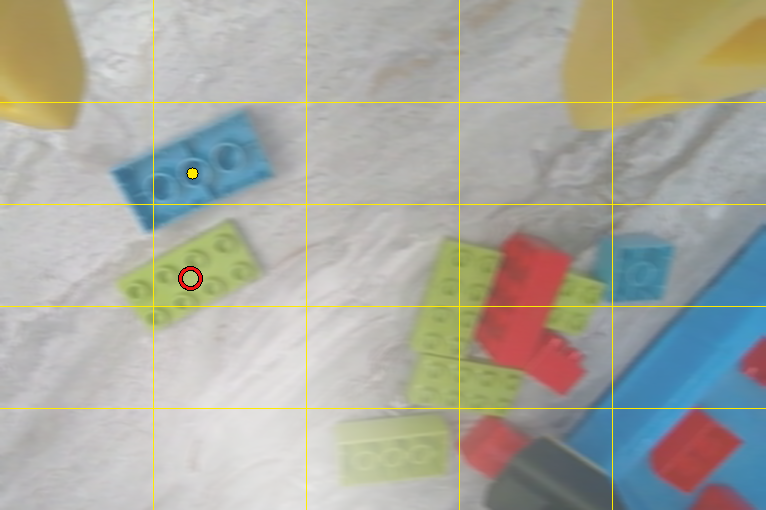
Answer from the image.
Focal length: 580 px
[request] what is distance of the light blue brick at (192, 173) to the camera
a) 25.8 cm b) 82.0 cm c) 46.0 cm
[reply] a) 25.8 cm
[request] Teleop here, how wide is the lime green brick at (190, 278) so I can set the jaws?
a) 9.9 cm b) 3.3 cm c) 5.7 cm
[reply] b) 3.3 cm
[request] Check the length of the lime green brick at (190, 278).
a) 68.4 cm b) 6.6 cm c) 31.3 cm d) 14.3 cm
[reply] b) 6.6 cm
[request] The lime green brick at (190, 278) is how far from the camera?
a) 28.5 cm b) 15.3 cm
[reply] a) 28.5 cm
